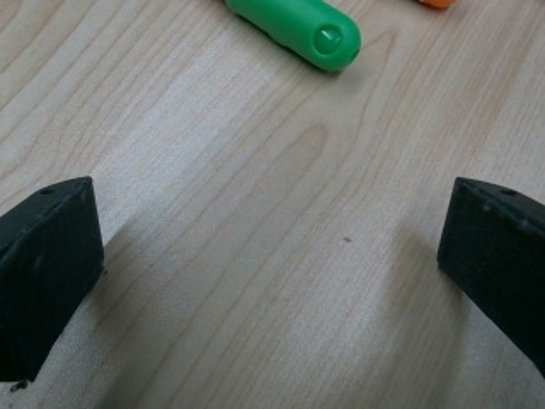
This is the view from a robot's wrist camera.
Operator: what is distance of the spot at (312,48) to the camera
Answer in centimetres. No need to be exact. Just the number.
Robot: 11
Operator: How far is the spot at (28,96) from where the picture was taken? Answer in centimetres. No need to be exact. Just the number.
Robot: 11
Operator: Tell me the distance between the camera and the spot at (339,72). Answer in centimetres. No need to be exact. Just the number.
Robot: 12
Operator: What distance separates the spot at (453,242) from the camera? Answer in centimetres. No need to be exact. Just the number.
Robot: 8
